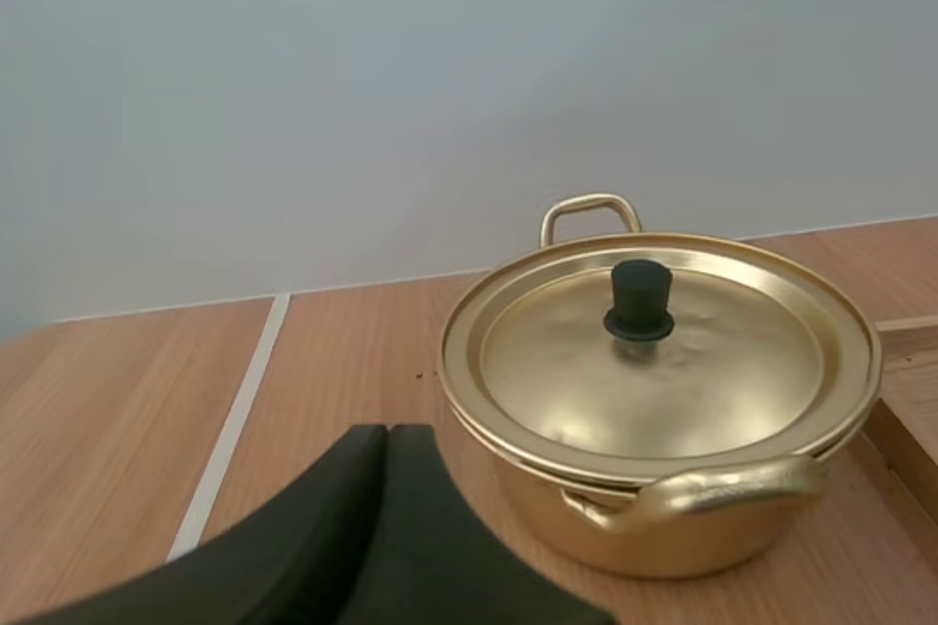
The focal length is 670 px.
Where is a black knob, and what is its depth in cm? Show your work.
Pixel: (639, 317)
Edges: (639, 259), (639, 339)
Size in pixels = 339 − 259 = 80 px
Actual size ≈ 3.2 cm
Distance from the camera = focal length × actual size / size in pixels = 670 × 3.2 / 80 = 26.8 cm
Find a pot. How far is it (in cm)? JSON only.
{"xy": [661, 386], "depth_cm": 24.1}
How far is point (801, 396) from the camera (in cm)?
23.1
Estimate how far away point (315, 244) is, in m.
0.477
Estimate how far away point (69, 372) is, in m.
0.440
